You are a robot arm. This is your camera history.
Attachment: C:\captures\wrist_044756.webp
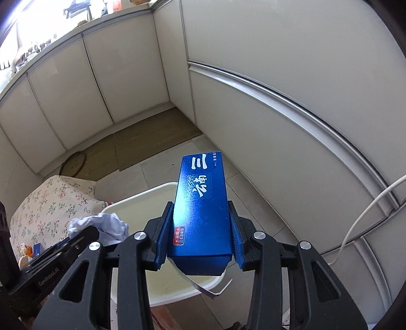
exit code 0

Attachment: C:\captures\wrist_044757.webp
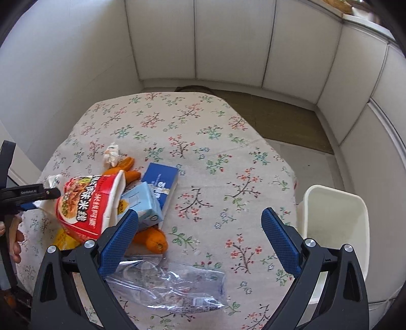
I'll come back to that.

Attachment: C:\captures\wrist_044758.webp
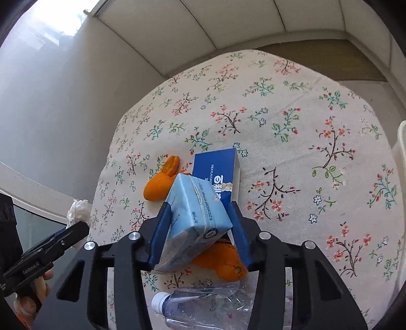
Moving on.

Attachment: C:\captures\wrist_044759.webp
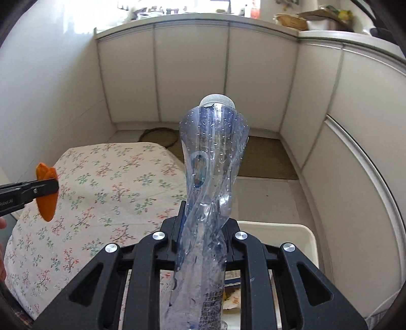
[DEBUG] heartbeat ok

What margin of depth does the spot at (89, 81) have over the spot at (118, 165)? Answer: 25.2 cm
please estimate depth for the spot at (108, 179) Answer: 36.8 cm
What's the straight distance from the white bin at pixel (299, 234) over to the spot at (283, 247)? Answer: 30.6 cm
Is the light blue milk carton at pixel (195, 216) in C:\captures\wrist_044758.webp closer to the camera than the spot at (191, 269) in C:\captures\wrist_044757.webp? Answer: Yes
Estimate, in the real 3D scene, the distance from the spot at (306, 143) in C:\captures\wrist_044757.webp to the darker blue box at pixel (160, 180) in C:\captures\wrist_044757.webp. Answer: 76.1 cm
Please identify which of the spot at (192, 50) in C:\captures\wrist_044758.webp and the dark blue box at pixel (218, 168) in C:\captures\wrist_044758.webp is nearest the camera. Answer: The dark blue box at pixel (218, 168) in C:\captures\wrist_044758.webp
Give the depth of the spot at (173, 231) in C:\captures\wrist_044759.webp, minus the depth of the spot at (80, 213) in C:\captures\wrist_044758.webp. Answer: -4.8 cm
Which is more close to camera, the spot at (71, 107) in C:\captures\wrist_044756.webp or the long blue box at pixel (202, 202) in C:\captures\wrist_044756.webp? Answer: The long blue box at pixel (202, 202) in C:\captures\wrist_044756.webp
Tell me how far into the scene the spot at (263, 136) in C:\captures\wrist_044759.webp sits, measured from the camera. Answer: 101.2 cm
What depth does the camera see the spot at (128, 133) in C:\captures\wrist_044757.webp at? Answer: 31.6 cm
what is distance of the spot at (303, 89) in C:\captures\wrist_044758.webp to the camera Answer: 16.2 cm
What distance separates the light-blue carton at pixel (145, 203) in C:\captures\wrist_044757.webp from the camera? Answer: 17.7 cm
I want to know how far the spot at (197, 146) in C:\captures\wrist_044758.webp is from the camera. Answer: 21.5 cm
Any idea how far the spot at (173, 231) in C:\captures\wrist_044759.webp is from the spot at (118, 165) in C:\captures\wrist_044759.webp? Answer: 39.6 cm
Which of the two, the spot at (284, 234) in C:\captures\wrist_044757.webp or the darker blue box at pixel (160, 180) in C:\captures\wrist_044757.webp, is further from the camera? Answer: The darker blue box at pixel (160, 180) in C:\captures\wrist_044757.webp
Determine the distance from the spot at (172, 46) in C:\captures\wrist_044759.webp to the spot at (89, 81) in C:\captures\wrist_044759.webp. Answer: 53.7 cm
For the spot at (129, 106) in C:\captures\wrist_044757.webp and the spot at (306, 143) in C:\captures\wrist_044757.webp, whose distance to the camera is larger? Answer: The spot at (306, 143) in C:\captures\wrist_044757.webp
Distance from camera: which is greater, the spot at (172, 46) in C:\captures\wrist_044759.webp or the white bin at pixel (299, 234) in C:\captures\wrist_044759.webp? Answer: The spot at (172, 46) in C:\captures\wrist_044759.webp
